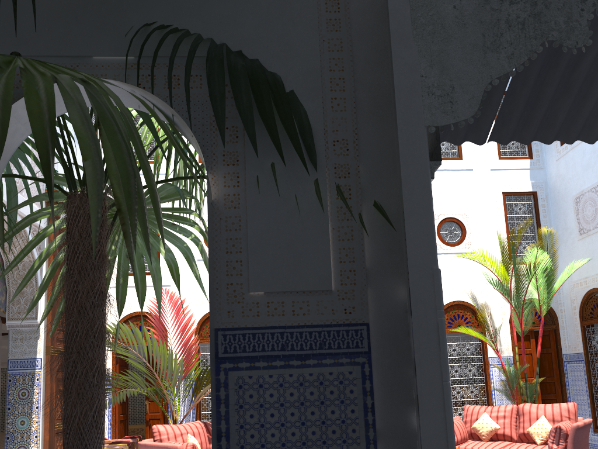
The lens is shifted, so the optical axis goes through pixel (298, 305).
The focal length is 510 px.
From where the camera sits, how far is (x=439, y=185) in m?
6.62

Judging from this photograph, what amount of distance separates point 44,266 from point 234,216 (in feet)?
11.1

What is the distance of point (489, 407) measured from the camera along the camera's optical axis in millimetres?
5317

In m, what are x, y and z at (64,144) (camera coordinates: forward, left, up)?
(1.90, 0.87, 0.60)

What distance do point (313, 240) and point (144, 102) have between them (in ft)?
2.08

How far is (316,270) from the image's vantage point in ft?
5.20

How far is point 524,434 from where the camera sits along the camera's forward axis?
4.95 meters

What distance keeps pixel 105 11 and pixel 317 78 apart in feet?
2.36

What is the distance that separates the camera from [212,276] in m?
1.54

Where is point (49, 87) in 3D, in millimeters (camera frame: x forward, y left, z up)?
(1164, 567, 495)

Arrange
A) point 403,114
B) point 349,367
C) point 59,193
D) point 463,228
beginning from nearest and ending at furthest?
point 403,114 → point 349,367 → point 59,193 → point 463,228

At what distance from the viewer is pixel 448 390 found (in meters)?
1.28

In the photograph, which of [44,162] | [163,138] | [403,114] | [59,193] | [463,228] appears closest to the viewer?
[44,162]

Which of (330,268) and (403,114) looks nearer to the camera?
(403,114)

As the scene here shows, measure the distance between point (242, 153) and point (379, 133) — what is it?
46 centimetres

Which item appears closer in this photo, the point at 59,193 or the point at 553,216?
the point at 59,193

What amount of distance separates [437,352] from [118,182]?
0.92 meters

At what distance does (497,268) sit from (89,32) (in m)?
5.37

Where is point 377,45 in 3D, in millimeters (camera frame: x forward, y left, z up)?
(1734, -266, 881)

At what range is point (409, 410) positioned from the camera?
1.56m

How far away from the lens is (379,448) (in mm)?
1539

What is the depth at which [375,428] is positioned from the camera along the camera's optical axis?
5.03ft

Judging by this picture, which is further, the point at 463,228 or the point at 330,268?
the point at 463,228
